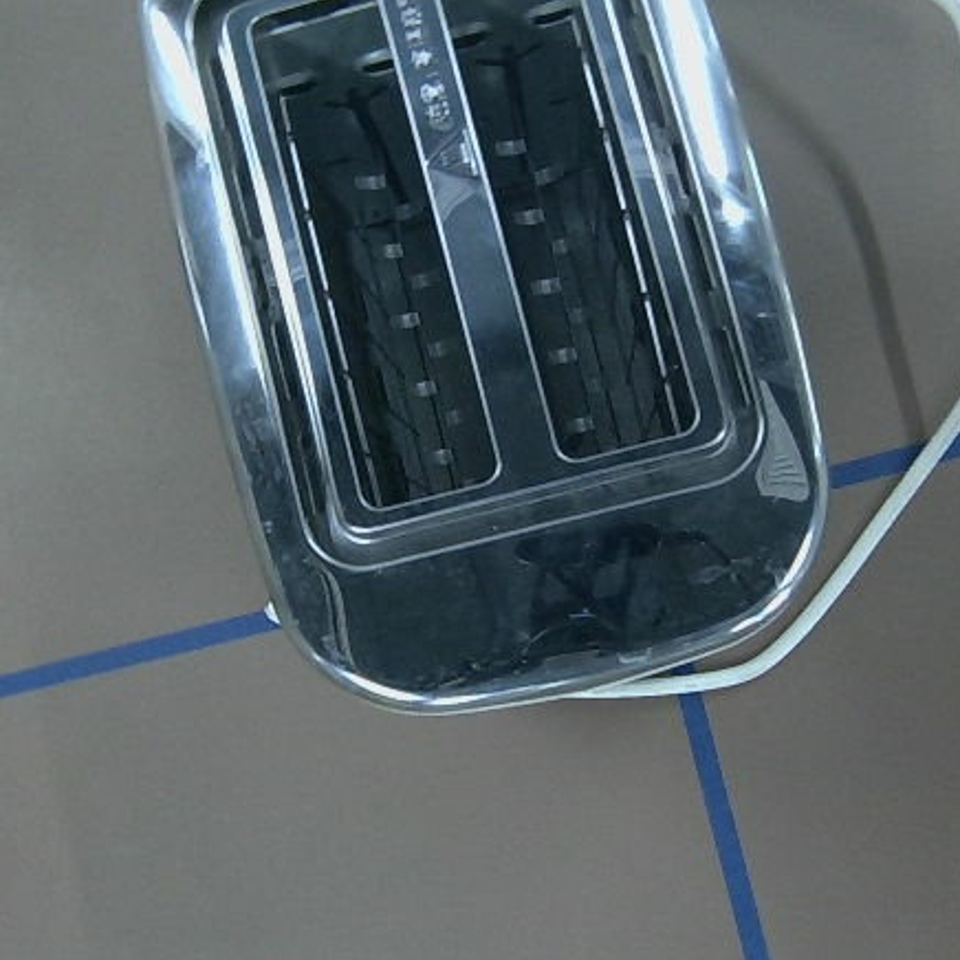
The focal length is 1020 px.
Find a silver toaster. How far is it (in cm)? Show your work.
Pixel: (483, 258)
Endpoints: (213, 377), (776, 251)
Span in the image = sqrt((776 - 213)^2 + (377 - 251)^2) = 577 px
Actual span: about 15.2 cm
Depth = focal length * actual span / span in the image = 1020 * 15.2 / 577 = 26.9 cm
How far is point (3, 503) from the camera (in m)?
0.469
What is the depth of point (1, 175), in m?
0.481
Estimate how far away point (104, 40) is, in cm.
48.2
